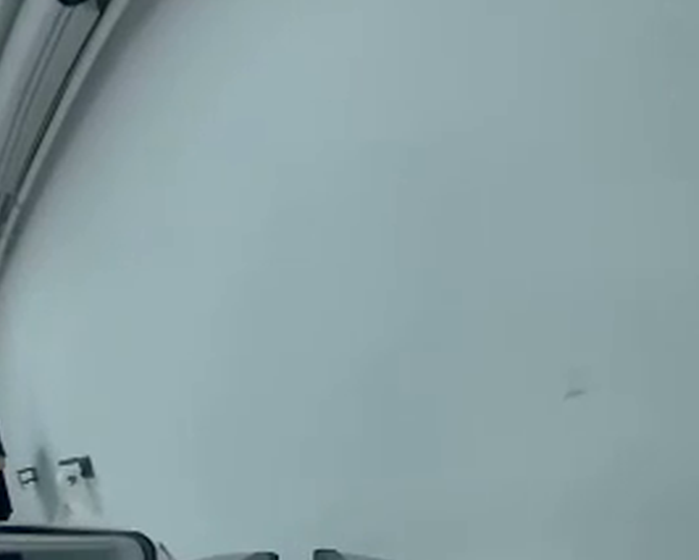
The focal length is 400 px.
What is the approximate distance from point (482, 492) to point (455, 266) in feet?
1.135

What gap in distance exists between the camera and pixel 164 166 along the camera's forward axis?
108.6cm

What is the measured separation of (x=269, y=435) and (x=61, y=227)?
1.526 metres

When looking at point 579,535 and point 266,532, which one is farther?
point 266,532

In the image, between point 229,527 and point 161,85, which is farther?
point 161,85

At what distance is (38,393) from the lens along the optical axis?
1.801 metres

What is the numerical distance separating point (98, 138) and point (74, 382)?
105.8cm

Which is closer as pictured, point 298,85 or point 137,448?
point 298,85

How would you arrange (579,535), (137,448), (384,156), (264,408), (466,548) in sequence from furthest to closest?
(137,448) > (264,408) > (384,156) > (466,548) > (579,535)

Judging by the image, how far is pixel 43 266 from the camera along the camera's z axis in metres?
1.731

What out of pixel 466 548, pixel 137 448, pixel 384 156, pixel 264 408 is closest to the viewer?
pixel 466 548

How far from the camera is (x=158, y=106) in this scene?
1128 millimetres

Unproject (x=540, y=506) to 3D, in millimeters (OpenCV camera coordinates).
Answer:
(285, 310, 497)

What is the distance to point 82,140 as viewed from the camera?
148.5 cm

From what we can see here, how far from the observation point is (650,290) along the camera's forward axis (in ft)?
1.520

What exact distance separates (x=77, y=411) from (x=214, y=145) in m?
1.341

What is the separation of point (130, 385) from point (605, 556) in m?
1.316

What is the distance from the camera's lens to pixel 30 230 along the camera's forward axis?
1.907m

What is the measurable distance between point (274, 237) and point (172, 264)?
39.7cm

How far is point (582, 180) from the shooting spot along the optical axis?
20.58 inches

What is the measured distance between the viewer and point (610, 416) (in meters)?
0.469

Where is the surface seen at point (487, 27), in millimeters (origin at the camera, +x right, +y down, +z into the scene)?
(227, -406, 605)

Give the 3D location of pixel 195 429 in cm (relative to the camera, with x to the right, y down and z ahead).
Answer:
(-40.3, 39.2, 94.4)
